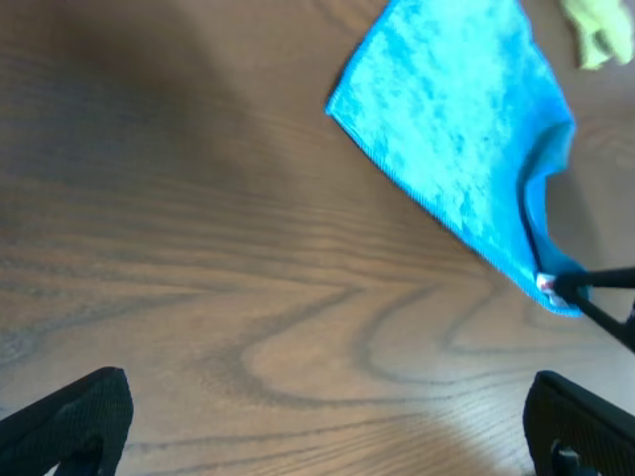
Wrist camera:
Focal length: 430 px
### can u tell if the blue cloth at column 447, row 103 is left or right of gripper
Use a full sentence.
Aligning the TCP with the blue cloth requires a shift to the right.

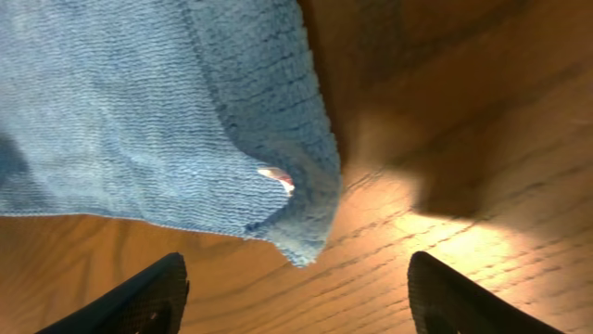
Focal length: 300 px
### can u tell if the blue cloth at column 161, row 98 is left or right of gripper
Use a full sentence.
Aligning the TCP with the blue cloth requires a shift to the left.

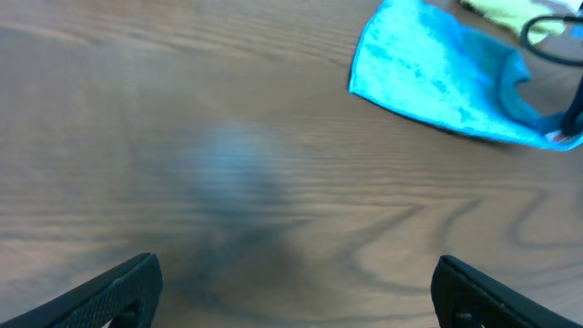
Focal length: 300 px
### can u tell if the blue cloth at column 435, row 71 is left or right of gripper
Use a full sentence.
Aligning the TCP with the blue cloth at column 435, row 71 requires a shift to the right.

